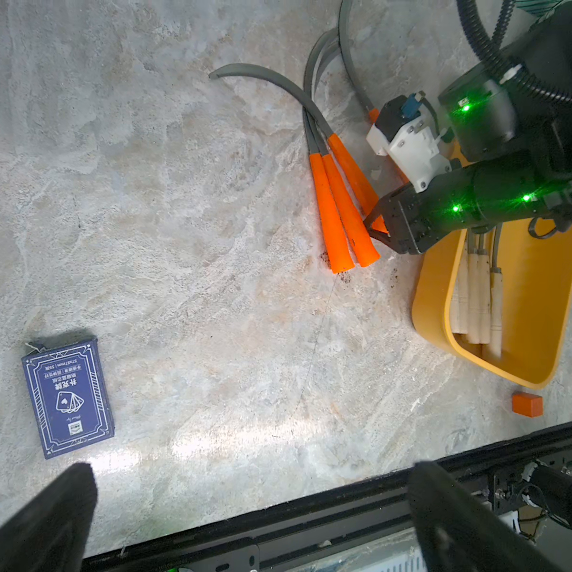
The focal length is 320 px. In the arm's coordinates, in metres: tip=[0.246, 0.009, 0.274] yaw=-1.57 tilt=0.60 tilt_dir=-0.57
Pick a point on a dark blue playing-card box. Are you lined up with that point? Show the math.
Dark blue playing-card box: pixel (64, 376)
Where the gripper would land if it went straight down: (165, 347)
Error right in the image: about -0.093 m
Error up in the image: about -0.016 m
Image right, in the arm's axes = (cos(yaw), sin(yaw)) = (cos(-1.57), sin(-1.57)) = (0.001, -1.000)
Image up, in the arm's axes = (-sin(yaw), cos(yaw)) = (1.000, 0.001)
Move = error right * image right + error up * image up = -0.093 * (0.001, -1.000) + (-0.016) * (1.000, 0.001) = (-0.016, 0.093) m
Target = tip + move = (0.246, 0.009) + (-0.016, 0.093) = (0.230, 0.102) m
Distance to move = sqrt((-0.016)^2 + 0.093^2) = 0.094 m
Lined up (within 0.02 m)? 0.094 >= 0.02, so no
